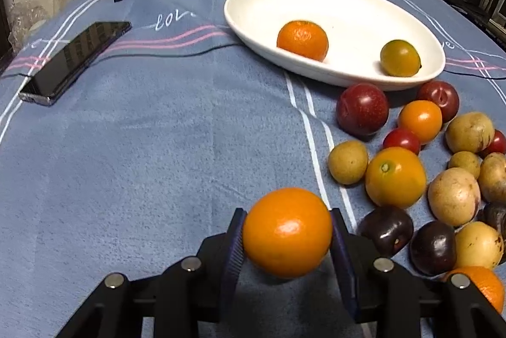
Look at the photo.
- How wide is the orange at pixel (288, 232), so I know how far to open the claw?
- 35 millimeters
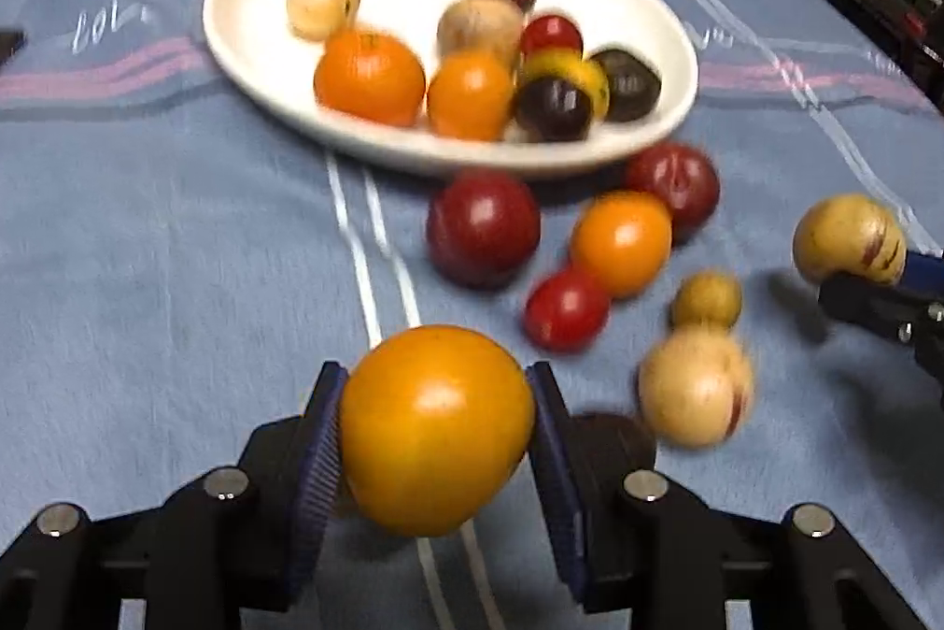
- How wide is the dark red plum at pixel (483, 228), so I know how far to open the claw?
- 37 millimeters
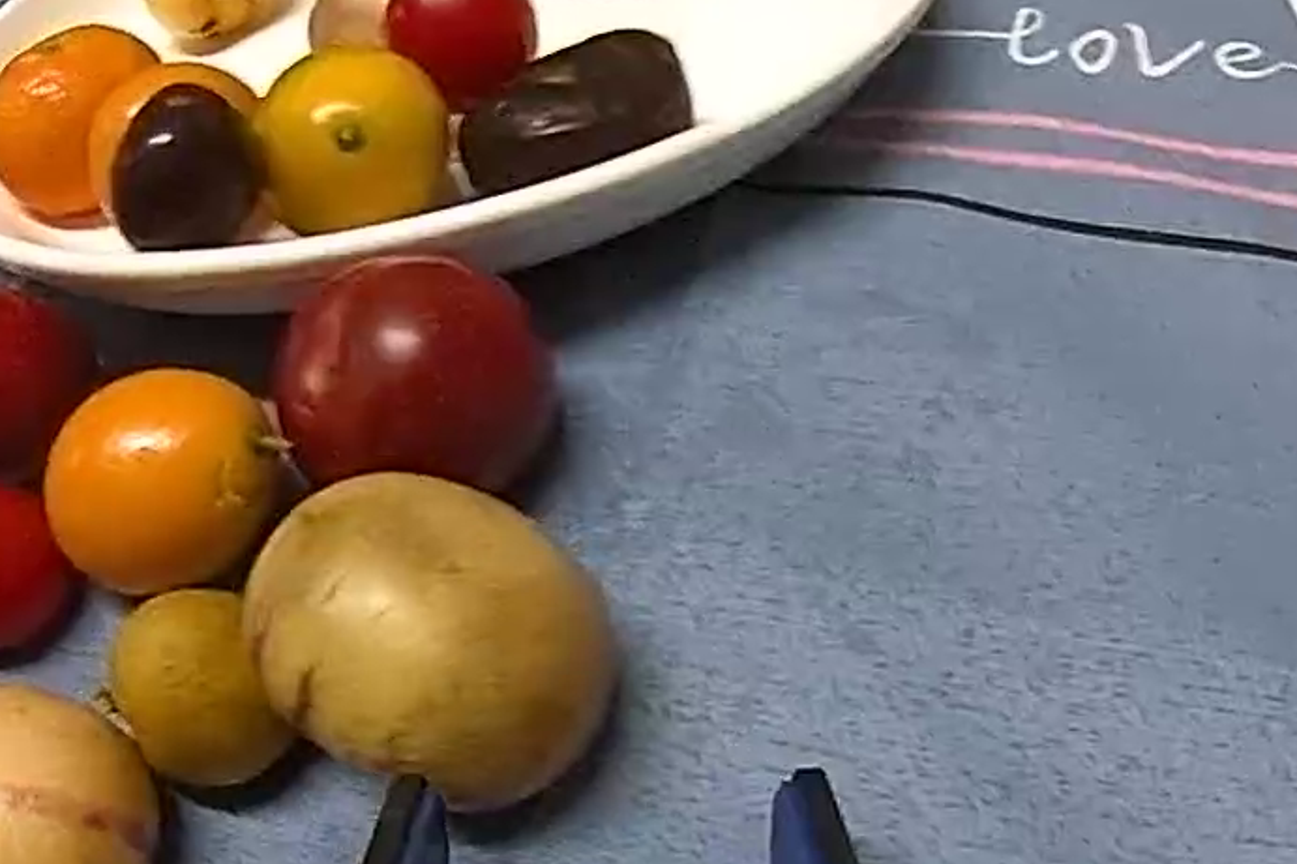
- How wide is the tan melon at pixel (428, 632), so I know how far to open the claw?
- 46 millimeters
